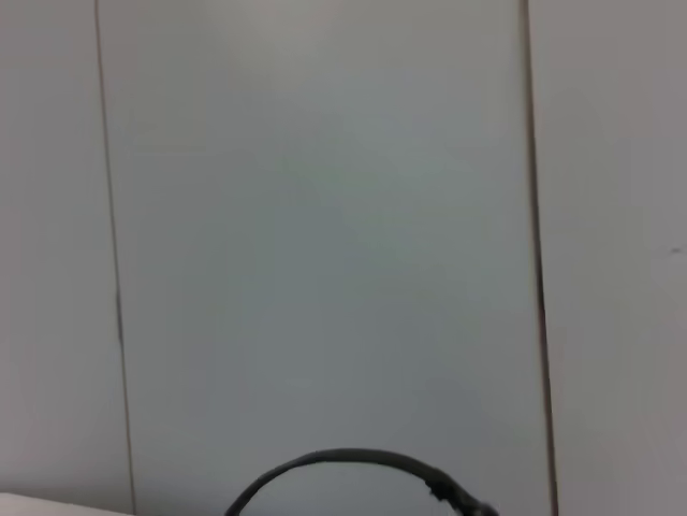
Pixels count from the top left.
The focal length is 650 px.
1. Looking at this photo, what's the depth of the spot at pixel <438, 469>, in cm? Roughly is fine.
It's roughly 48 cm from the lens.
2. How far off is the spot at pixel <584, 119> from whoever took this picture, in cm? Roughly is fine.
Depth: 41 cm.
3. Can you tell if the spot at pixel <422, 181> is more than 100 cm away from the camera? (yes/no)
no
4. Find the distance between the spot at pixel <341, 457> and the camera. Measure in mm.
The depth is 512 mm.
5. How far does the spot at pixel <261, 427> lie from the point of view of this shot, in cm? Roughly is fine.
Estimated at 55 cm.
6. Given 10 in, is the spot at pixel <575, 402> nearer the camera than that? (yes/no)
no
